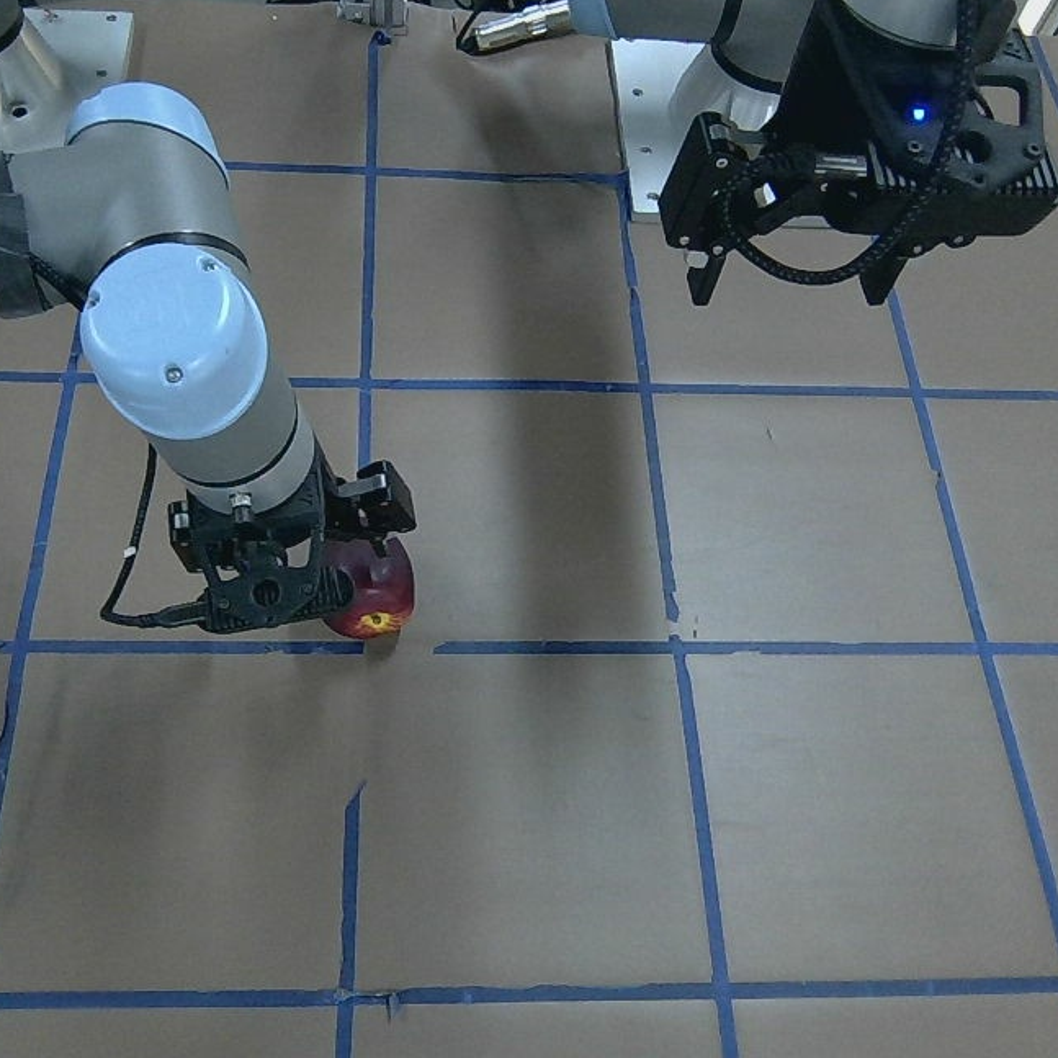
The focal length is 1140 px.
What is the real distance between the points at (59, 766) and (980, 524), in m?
0.738
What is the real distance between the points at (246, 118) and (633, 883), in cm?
78.7
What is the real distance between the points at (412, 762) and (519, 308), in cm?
42.4
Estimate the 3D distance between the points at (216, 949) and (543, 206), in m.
0.701
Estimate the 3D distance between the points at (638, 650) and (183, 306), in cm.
49.3
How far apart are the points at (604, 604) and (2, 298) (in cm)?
50.1
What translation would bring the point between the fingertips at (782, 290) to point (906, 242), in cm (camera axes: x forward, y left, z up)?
-4.3, -4.7, 1.6
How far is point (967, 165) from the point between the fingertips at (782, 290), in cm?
18.1
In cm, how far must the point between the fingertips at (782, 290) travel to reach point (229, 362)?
28.7
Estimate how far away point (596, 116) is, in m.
1.146
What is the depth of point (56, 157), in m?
0.550
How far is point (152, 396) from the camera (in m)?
0.493
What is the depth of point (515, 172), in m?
1.099
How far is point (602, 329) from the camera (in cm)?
101.2
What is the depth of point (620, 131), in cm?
112.8
